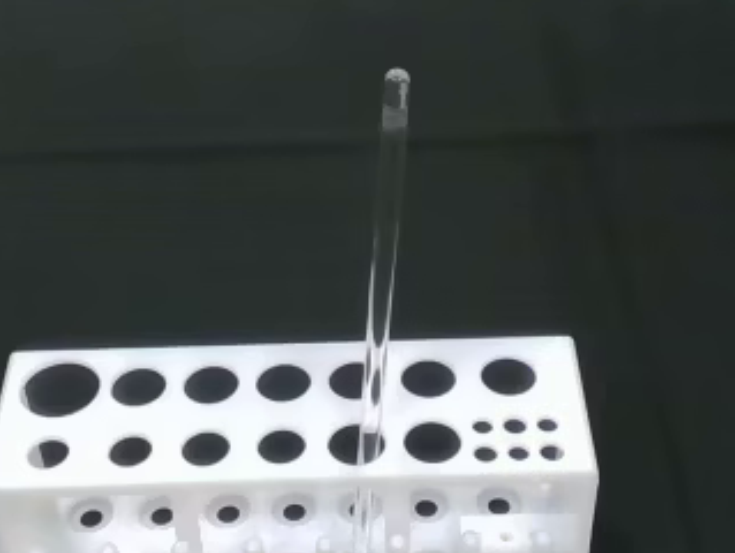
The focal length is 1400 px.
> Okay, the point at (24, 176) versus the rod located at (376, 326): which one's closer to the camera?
the rod located at (376, 326)
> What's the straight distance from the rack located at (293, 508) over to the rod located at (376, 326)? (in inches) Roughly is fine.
~3 inches
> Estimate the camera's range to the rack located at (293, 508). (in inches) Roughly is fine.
~21 inches
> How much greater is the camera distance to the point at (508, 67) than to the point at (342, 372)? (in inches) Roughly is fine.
~12 inches
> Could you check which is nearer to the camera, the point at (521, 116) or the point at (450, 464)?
the point at (450, 464)
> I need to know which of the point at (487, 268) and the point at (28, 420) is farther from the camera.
the point at (487, 268)
